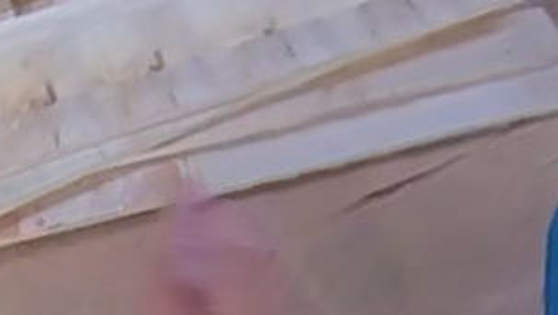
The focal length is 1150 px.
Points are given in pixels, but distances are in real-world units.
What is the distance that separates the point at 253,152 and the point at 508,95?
0.831ft

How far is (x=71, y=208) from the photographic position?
106.5 cm

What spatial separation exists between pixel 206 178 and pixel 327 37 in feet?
0.660

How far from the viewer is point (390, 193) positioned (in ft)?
3.525

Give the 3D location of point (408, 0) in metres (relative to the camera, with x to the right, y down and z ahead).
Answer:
(0.135, -0.163, 1.192)

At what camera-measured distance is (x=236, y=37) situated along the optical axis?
47.02 inches

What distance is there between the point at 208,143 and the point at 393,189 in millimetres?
180

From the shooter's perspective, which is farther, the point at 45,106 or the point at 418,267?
the point at 45,106

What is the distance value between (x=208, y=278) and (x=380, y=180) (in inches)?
7.55

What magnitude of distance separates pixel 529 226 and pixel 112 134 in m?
0.389

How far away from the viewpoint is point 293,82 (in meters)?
1.128

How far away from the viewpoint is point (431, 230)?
1043 millimetres

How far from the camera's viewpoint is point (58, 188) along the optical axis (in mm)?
1058

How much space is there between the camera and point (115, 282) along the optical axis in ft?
3.397

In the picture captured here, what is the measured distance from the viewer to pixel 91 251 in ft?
3.465

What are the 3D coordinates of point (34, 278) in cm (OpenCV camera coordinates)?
(-22.2, 11.0, 104.6)

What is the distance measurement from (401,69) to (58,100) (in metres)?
0.343

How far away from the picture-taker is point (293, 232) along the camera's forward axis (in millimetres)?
1051

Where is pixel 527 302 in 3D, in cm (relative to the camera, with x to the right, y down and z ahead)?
(21.1, 12.4, 98.3)
